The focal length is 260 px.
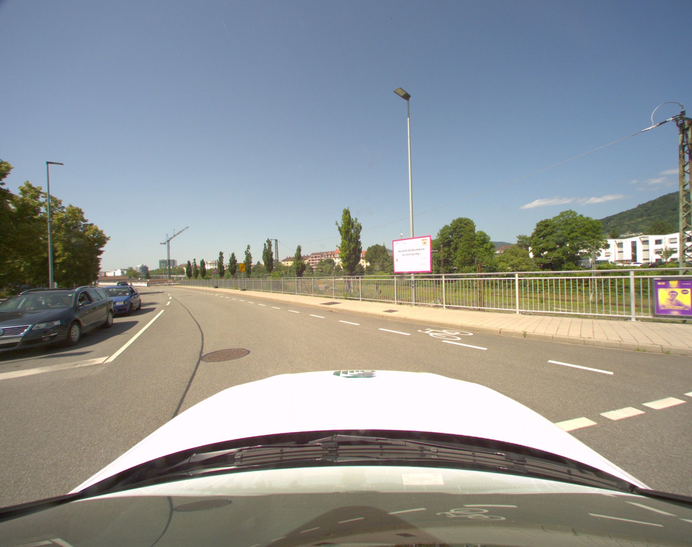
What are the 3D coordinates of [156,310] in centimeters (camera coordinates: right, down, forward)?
(-989, 195, 1319)

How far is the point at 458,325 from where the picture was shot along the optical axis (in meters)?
7.19

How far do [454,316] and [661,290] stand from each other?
477cm

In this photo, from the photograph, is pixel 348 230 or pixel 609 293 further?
pixel 348 230

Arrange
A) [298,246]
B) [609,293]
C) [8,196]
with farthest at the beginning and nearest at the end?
[298,246] → [8,196] → [609,293]

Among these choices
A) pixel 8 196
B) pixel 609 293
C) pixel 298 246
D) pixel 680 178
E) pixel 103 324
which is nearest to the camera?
pixel 609 293

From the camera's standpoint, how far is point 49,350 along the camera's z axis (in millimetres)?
6222

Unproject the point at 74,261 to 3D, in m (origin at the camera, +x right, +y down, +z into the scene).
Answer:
(-29.33, -1.11, 27.52)

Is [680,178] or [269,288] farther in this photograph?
[269,288]

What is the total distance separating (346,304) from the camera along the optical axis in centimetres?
1253

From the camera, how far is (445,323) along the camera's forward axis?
297 inches

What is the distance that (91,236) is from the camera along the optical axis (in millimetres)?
27821

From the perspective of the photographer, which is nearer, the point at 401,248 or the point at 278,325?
the point at 278,325

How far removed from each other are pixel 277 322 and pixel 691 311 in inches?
421

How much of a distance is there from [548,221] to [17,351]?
90461mm

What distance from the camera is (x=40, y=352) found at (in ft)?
19.8

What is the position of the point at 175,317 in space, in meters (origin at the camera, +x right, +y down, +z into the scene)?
(-7.27, 1.85, 10.73)

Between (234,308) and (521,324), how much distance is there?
12447 mm

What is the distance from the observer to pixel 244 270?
2829 centimetres

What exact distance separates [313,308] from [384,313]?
4.18m

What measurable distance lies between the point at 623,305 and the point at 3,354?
14.8 m

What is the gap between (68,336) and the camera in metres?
6.45

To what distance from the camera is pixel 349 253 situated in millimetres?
15968
